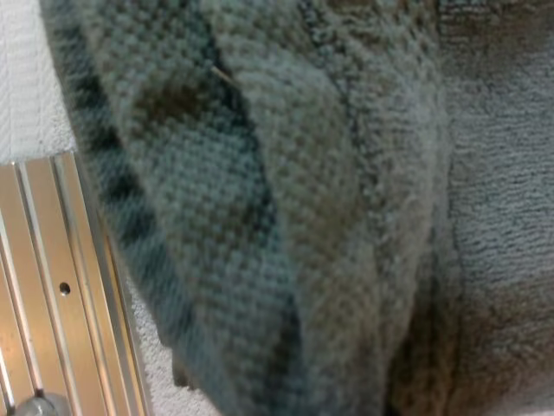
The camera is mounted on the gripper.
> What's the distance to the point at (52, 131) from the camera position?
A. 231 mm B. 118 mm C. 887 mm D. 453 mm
A
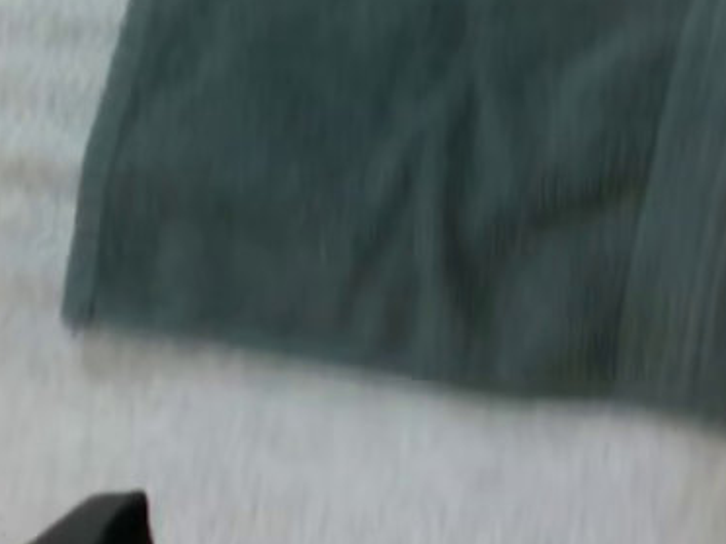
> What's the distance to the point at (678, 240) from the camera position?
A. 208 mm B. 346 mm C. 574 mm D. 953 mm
B
